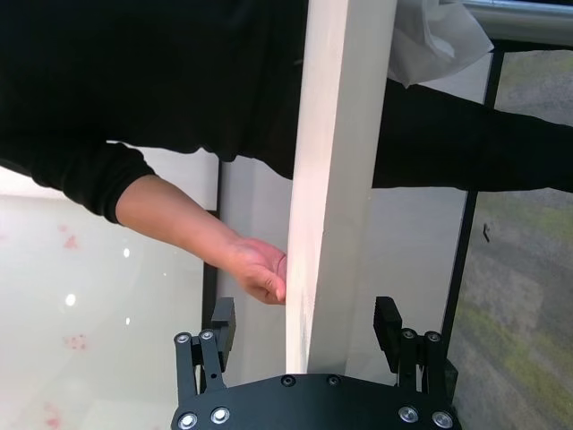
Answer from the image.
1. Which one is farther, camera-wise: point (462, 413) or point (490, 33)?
Point (462, 413).
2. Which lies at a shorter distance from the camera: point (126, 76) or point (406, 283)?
Point (126, 76).
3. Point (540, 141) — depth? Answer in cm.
Approx. 60.7 centimetres.
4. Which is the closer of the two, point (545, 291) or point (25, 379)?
Point (545, 291).
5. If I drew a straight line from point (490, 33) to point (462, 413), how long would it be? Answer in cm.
Approx. 151.4 centimetres.
